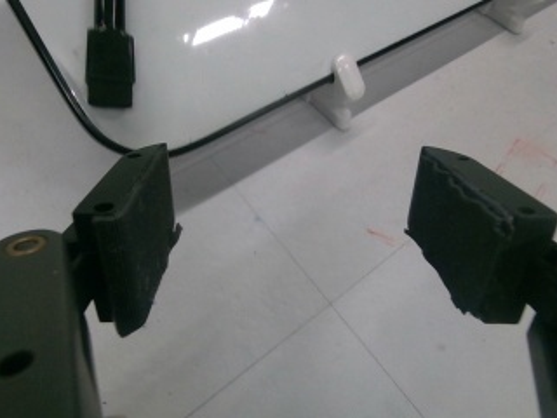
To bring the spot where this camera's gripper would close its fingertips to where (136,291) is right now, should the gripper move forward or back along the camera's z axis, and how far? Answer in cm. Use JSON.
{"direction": "back", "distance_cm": 2.7}

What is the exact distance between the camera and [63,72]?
0.131m

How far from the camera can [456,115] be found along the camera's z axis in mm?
224

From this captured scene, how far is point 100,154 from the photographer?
18.4cm

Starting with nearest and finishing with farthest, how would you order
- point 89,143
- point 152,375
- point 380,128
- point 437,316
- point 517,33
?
point 152,375 < point 437,316 < point 89,143 < point 380,128 < point 517,33

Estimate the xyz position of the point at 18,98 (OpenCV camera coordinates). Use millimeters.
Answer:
(-138, -59, 196)

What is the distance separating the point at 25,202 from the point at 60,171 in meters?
0.021

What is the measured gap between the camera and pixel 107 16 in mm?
132

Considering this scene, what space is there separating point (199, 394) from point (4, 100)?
0.180 m

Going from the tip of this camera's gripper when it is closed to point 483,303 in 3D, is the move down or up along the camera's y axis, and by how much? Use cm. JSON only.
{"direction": "down", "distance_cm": 2.6}

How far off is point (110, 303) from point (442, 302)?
5.40 inches

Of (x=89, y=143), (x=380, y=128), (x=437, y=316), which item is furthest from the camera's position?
(x=380, y=128)

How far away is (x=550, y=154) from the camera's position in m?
0.217

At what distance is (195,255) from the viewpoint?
0.163 metres

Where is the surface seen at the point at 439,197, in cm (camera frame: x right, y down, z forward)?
(4.2, -0.3, 9.8)

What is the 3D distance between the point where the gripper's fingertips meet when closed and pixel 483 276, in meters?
0.053

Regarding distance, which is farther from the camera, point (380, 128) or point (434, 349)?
point (380, 128)

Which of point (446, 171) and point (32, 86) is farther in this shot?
point (32, 86)

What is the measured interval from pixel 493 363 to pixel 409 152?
108 mm

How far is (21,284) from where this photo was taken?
6.3 centimetres

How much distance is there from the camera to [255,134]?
20.1 cm

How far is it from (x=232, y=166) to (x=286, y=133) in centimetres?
3.6

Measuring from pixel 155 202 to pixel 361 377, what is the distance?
0.340ft

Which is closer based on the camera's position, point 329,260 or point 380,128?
point 329,260

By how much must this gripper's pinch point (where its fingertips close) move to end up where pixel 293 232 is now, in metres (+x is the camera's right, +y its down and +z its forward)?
(0.004, 0.015, 0.066)

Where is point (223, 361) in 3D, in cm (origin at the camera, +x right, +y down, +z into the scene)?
(-2.1, 5.8, 14.3)

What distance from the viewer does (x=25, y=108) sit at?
7.60 inches
